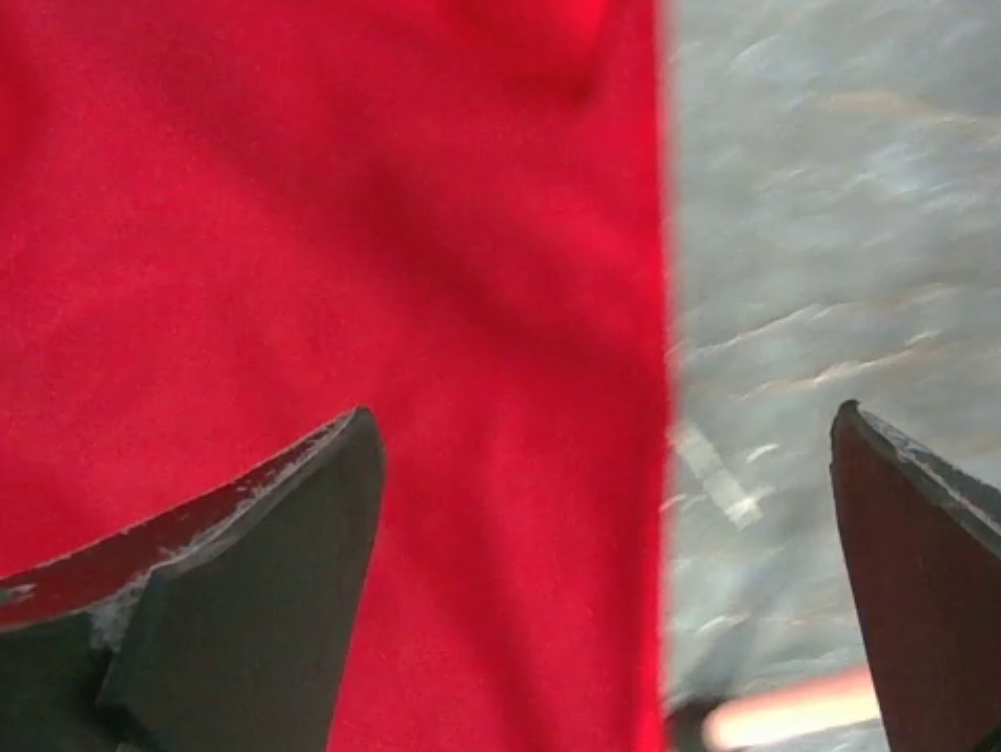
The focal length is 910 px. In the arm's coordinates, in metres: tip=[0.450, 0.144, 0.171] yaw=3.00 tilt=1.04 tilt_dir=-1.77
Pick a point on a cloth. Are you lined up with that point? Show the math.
Cloth: pixel (197, 82)
Where the gripper would land, going straight down: (563, 446)
Offset right in the picture ~ -0.125 m
Offset up in the picture ~ 0.122 m
Picture right, in the arm's axes = (cos(yaw), sin(yaw)) = (cos(3.00), sin(3.00)) = (-0.990, 0.141)
Picture up, in the arm's axes = (-sin(yaw), cos(yaw)) = (-0.141, -0.990)
Move = offset right * picture right + offset up * picture up = -0.125 * (-0.990, 0.141) + 0.122 * (-0.141, -0.990) = (0.107, -0.138) m
Target = tip + move = (0.450, 0.144) + (0.107, -0.138) = (0.557, 0.006) m
Length of the move = sqrt(0.107**2 + (-0.138)**2) = 0.175 m
Lined up (within 0.02 m)? 0.175 >= 0.02, so no
